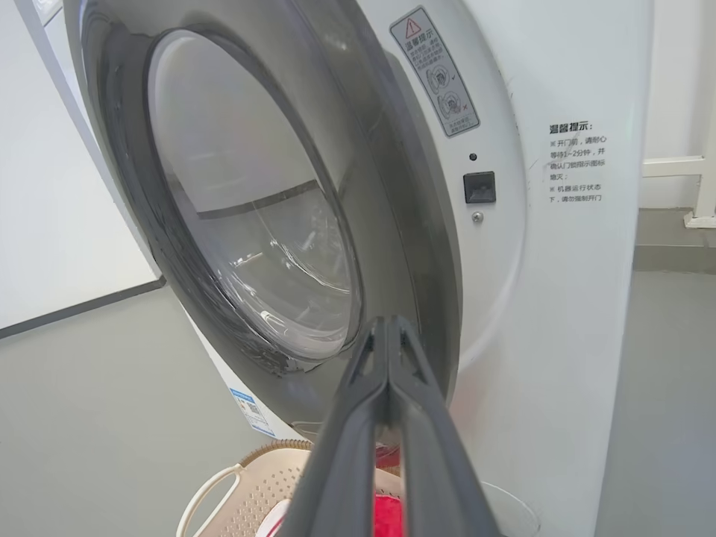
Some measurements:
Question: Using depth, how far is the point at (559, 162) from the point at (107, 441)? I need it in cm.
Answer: approx. 96.3 cm

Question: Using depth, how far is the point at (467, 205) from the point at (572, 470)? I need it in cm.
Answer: approx. 25.0 cm

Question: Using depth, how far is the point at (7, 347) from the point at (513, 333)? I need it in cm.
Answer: approx. 179.9 cm

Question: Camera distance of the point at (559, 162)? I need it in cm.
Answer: approx. 20.0 cm

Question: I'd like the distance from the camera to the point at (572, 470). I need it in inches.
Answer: approx. 11.9 in

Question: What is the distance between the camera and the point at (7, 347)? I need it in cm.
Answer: approx. 135.0 cm

